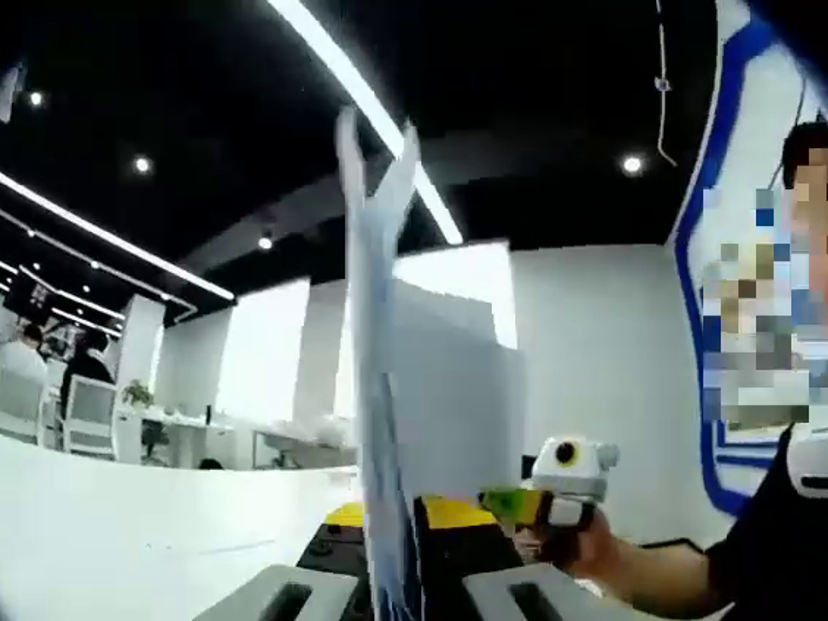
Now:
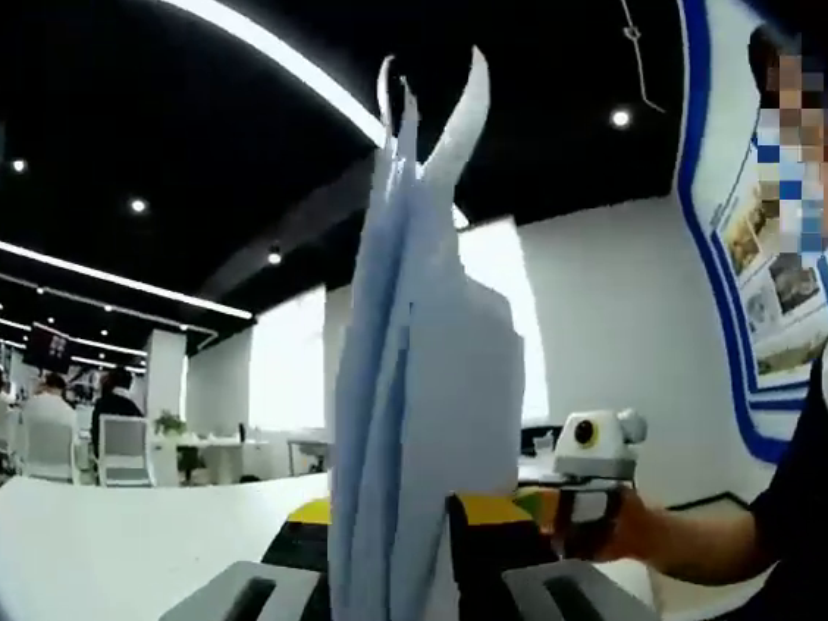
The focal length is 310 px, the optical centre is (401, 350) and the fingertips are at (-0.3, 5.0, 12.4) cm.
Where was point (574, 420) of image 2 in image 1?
[554, 443]
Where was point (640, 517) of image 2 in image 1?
[606, 541]
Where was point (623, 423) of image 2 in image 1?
[598, 450]
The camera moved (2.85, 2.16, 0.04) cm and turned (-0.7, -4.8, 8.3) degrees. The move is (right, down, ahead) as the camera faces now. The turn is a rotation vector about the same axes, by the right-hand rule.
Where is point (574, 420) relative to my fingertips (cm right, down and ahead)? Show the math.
Match in image 1: (554, 443)
Lens distortion: too large to triangulate
Estimated depth ≈ 26.7 cm
Right of the camera ≈ 17.2 cm
Down from the camera ≈ 6.9 cm
From the fingertips = (right, down, depth) − fingertips = (17.2, 6.9, 26.7) − (-0.3, 5.0, 12.4) = (17.5, 1.9, 14.3) cm
Between the fingers? no
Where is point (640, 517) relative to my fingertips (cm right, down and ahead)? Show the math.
Match in image 1: (606, 541)
Lens distortion: too large to triangulate
Estimated depth ≈ 19.8 cm
Right of the camera ≈ 23.2 cm
Down from the camera ≈ 16.2 cm
From the fingertips = (right, down, depth) − fingertips = (23.2, 16.2, 19.8) − (-0.3, 5.0, 12.4) = (23.5, 11.2, 7.4) cm
Between the fingers? no
